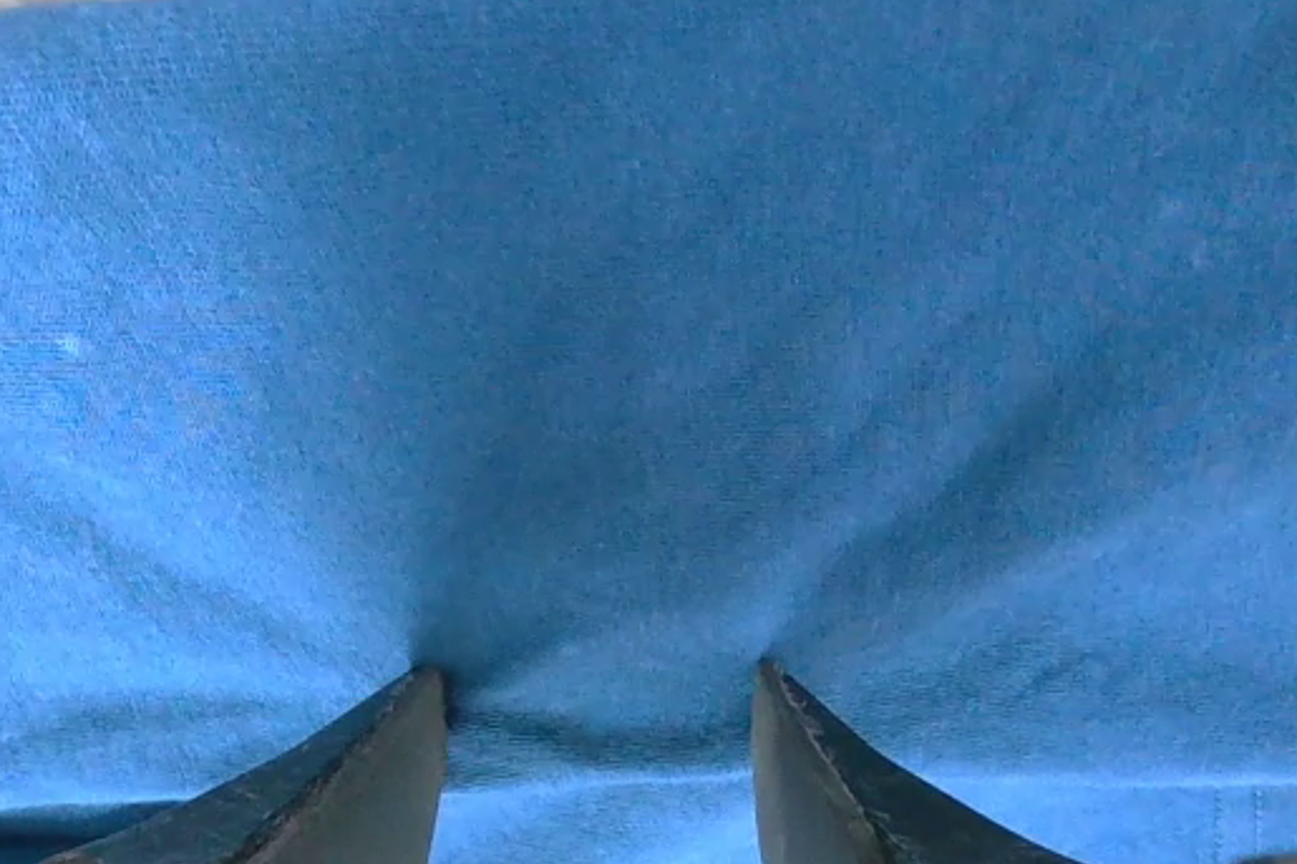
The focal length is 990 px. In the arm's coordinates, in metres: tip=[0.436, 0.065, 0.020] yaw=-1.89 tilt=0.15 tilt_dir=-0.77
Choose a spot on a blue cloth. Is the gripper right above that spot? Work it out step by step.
Blue cloth: pixel (595, 338)
Going straight down, the gripper lands at: (594, 689)
Offset right in the image ≈ 0.001 m
Offset up in the image ≈ 0.057 m
Image right, in the arm's axes = (cos(yaw), sin(yaw)) = (cos(-1.89), sin(-1.89)) = (-0.314, -0.949)
Image up, in the arm's axes = (-sin(yaw), cos(yaw)) = (0.949, -0.314)
Move = offset right * image right + offset up * image up = 0.001 * (-0.314, -0.949) + 0.057 * (0.949, -0.314) = (0.054, -0.019) m
New position = tip + move = (0.436, 0.065) + (0.054, -0.019) = (0.490, 0.046) m
Length of the move = sqrt(0.054^2 + (-0.019)^2) = 0.057 m
Lined up (within 0.02 m)? 0.057 >= 0.02, so no
